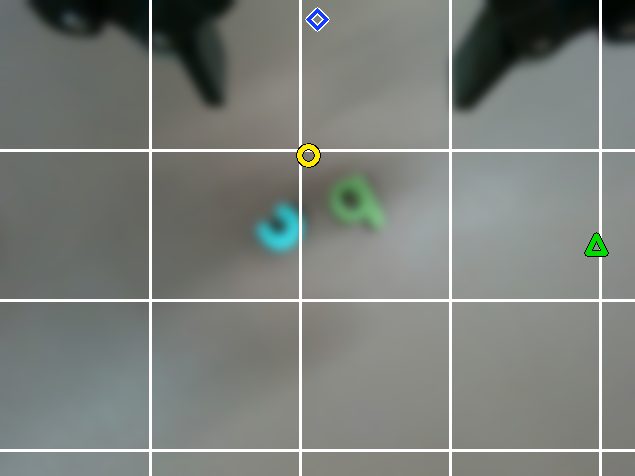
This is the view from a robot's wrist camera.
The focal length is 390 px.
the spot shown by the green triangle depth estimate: 0.219m
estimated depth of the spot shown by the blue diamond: 0.238m
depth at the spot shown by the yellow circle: 0.227m
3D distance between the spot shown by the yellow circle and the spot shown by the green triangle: 0.173m
